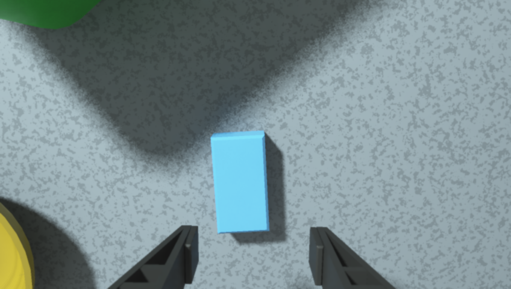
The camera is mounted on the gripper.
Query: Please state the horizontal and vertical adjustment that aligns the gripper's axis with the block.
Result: 0.6 centimetres left, 0.6 centimetres up.
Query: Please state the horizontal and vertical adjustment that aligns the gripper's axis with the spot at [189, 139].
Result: 3.2 centimetres left, 2.3 centimetres up.
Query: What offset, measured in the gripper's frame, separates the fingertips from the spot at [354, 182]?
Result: 5.1 centimetres right, 0.1 centimetres up, 7.1 centimetres forward.
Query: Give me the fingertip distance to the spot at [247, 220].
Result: 5.5 centimetres.
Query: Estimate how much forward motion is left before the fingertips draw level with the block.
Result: 5.4 centimetres.
